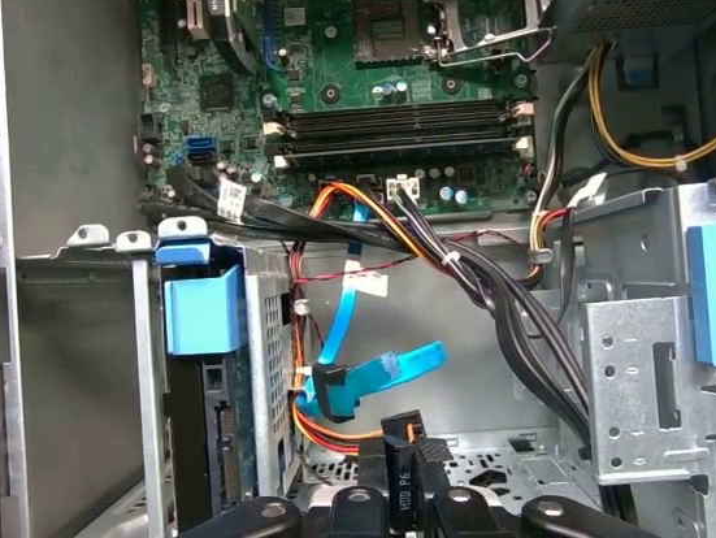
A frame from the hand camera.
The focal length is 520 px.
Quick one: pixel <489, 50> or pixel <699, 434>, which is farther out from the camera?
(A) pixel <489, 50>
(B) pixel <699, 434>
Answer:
(A) pixel <489, 50>
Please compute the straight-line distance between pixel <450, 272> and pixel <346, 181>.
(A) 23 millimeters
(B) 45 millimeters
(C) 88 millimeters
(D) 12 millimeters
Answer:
(C) 88 millimeters
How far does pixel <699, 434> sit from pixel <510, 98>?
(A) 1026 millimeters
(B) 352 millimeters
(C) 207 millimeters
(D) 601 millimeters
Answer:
(C) 207 millimeters
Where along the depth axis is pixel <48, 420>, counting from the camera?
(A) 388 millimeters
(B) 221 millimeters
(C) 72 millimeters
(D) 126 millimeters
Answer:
(B) 221 millimeters
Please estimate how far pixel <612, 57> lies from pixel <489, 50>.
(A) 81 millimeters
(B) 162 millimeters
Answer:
(A) 81 millimeters
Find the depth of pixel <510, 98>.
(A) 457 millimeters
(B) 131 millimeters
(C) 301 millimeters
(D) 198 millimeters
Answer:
(C) 301 millimeters
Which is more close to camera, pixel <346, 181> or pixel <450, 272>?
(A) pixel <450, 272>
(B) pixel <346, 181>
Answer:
(A) pixel <450, 272>
